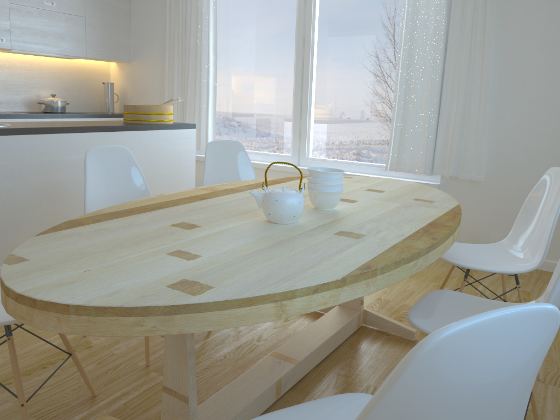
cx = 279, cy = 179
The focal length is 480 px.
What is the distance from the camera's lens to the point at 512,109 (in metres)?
3.53

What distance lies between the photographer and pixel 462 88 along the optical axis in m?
3.61

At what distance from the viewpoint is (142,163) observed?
3.47m

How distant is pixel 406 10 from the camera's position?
12.5 feet

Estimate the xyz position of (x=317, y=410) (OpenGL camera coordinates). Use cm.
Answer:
(8, -51, -107)

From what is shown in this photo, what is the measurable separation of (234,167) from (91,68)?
11.6ft

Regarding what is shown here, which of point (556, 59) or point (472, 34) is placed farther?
point (472, 34)

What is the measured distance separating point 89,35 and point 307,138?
266 cm

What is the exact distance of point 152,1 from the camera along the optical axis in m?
5.41

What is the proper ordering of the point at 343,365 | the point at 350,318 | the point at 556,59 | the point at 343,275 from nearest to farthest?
1. the point at 343,275
2. the point at 343,365
3. the point at 350,318
4. the point at 556,59

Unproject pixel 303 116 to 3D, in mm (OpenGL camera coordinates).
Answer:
(220, 598, -4573)

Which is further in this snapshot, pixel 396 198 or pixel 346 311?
pixel 346 311

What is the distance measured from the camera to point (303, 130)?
459cm

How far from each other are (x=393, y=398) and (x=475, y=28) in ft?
11.6

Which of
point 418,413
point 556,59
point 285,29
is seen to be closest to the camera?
point 418,413

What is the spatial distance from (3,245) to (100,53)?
3217 millimetres

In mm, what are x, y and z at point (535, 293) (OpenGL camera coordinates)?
(1618, -726, -3070)

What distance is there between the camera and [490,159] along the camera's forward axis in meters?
3.65

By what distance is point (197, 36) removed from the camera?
499 cm

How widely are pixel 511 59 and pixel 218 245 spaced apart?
9.83 feet

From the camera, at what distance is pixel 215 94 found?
5025mm

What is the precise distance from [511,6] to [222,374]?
3137 millimetres

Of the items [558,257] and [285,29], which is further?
[285,29]
